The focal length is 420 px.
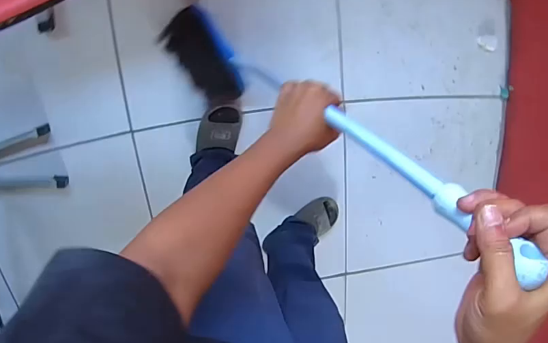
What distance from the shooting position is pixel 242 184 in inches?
16.91

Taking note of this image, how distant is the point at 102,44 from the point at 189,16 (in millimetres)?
239

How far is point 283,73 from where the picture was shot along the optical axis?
3.689 feet

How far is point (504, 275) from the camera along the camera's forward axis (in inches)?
8.52

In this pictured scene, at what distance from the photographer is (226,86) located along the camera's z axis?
1.096 m

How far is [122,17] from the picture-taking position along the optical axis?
100.6 cm

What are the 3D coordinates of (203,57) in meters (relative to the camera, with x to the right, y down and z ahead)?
(-0.182, -0.303, 1.070)

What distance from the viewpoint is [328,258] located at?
53.86 inches

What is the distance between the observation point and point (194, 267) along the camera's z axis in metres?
0.345

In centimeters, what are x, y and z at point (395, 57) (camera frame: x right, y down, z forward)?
(34.8, -34.3, 116.7)

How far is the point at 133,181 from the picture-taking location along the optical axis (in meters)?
1.160

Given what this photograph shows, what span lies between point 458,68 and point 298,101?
0.909 meters

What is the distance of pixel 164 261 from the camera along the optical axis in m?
0.330

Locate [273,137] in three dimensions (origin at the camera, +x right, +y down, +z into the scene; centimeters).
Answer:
(-0.1, -4.0, 48.7)
